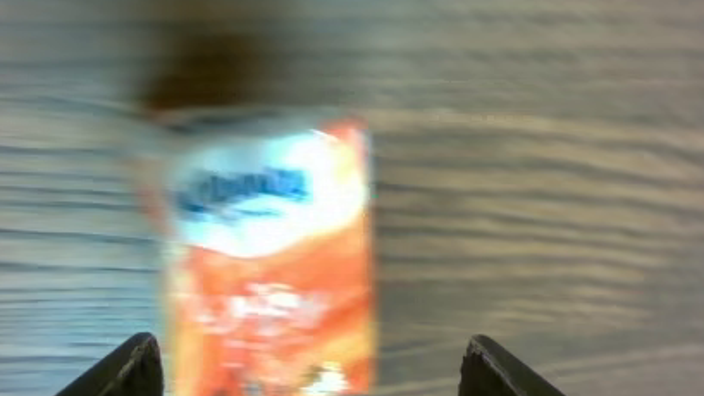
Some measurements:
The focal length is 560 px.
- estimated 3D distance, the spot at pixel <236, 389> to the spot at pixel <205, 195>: 5 centimeters.
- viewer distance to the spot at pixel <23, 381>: 15 centimeters.
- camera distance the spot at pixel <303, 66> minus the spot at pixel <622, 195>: -4 centimeters.
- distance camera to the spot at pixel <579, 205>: 17 centimeters.
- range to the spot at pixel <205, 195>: 12 centimeters.
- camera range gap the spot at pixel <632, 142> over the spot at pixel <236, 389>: 4 centimeters.
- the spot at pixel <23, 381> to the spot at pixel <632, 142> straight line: 19 centimeters.
